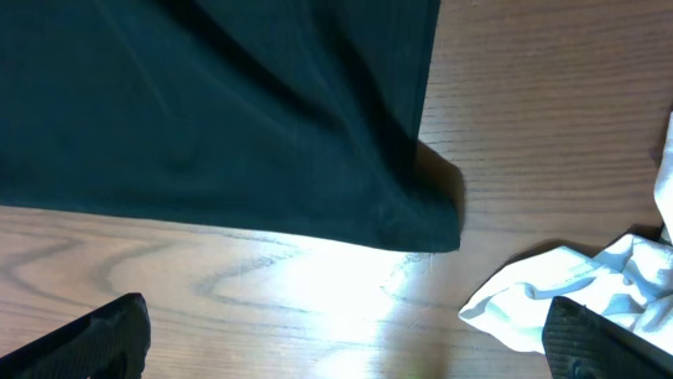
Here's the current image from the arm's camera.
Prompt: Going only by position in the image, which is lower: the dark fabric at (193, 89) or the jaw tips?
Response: the jaw tips

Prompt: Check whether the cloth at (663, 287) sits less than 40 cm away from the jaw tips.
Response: yes

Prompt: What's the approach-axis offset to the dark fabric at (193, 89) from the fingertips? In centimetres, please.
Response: 17.0 cm

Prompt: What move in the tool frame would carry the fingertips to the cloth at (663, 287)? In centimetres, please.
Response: 18.1 cm to the right, 7.9 cm down and 11.0 cm forward

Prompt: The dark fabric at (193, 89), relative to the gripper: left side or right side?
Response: left

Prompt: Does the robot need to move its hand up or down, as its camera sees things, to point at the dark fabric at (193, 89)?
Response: up

